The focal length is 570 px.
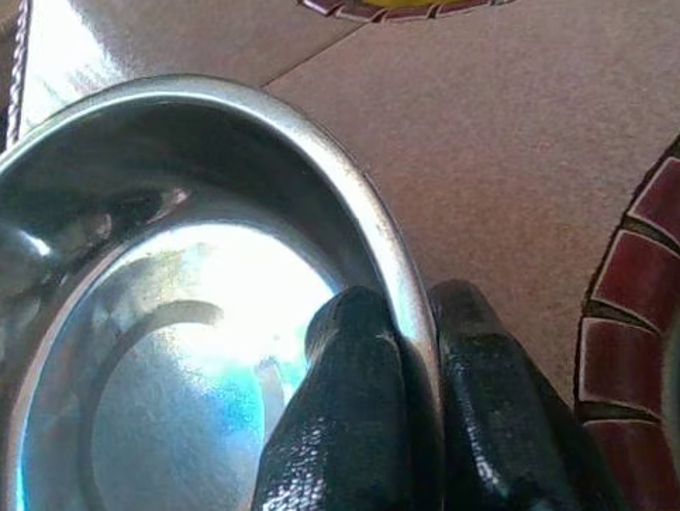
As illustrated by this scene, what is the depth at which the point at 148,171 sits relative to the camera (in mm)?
147

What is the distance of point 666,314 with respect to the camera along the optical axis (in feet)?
0.396

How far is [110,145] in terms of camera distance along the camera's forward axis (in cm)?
14.1

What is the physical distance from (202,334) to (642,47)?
0.442ft

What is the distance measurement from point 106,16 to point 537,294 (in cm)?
25.6

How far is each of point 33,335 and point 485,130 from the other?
0.459ft

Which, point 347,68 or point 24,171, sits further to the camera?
point 347,68

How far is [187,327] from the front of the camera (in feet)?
0.488

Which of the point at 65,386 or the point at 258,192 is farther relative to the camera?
the point at 65,386

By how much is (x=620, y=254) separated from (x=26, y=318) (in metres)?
0.158

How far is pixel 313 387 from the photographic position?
0.067 m

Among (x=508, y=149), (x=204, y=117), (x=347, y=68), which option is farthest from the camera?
(x=347, y=68)

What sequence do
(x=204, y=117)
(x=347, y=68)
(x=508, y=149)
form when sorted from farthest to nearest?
(x=347, y=68) → (x=508, y=149) → (x=204, y=117)

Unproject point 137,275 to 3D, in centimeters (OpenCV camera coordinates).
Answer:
(-5.7, 0.6, 16.1)

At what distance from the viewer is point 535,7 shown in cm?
16.6

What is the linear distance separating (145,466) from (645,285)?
0.126 meters

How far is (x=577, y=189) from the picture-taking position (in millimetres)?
130

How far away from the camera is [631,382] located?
113 millimetres

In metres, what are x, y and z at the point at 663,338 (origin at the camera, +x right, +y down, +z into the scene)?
(0.071, 0.018, 0.120)

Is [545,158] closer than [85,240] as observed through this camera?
Yes

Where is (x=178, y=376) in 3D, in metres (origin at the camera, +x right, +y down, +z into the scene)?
(-0.042, 0.031, 0.145)

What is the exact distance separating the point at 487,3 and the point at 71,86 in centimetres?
19.0

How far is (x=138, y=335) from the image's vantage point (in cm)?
15.6
